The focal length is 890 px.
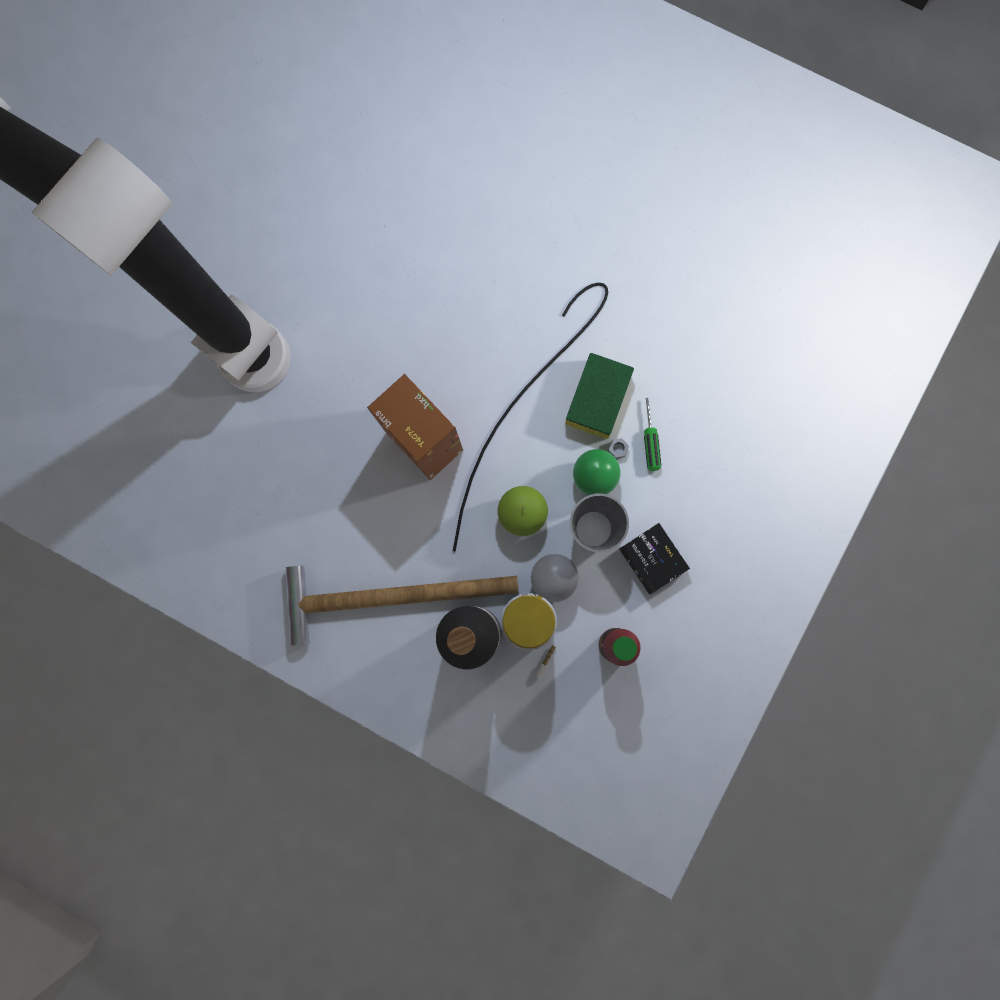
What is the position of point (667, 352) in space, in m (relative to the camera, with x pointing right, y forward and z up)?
(0.246, 1.303, 0.216)

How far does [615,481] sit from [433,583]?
11.65 inches

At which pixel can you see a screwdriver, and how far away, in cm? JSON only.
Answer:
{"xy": [651, 444], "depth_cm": 126.8}

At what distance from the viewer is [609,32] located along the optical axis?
136.7 cm

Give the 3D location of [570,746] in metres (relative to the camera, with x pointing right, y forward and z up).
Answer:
(0.098, 1.237, -0.343)

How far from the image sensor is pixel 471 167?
1.34 m

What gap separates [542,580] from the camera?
1.21 metres

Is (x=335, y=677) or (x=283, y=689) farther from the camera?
(x=283, y=689)

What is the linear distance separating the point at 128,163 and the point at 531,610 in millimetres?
671

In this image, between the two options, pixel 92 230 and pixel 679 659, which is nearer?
pixel 92 230

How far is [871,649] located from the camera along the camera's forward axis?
6.768 ft

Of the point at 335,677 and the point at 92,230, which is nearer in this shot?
the point at 92,230

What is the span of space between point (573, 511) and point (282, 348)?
0.48 m

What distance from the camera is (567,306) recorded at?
1.31 meters

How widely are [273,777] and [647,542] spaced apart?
123.7cm

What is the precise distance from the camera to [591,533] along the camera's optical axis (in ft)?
4.16

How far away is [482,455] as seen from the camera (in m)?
1.29

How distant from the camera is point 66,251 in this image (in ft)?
4.40
